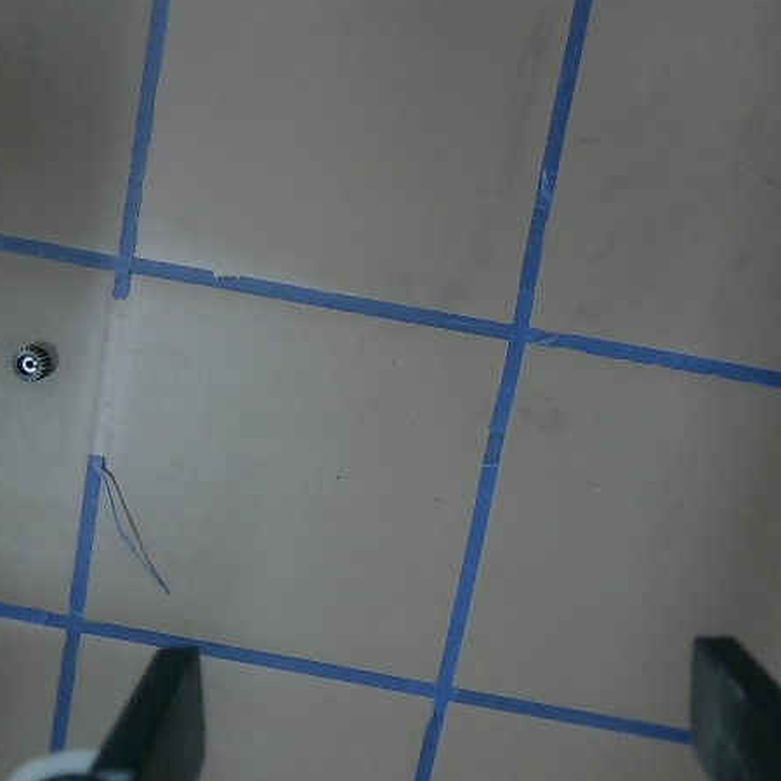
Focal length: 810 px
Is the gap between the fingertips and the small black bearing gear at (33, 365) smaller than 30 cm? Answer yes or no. no
